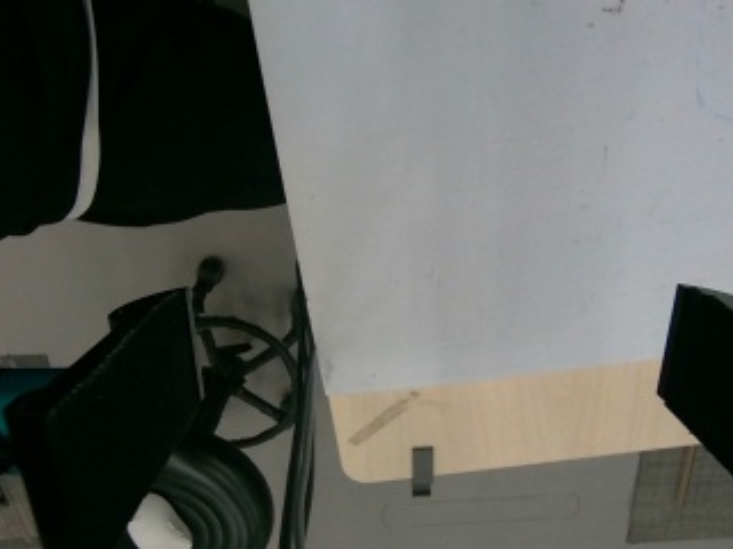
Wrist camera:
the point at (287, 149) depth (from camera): 35.6 cm
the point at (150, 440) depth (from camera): 8.1 cm
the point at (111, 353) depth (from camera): 7.3 cm
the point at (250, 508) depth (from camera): 76.4 cm
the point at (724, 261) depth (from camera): 39.6 cm
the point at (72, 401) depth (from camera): 6.4 cm
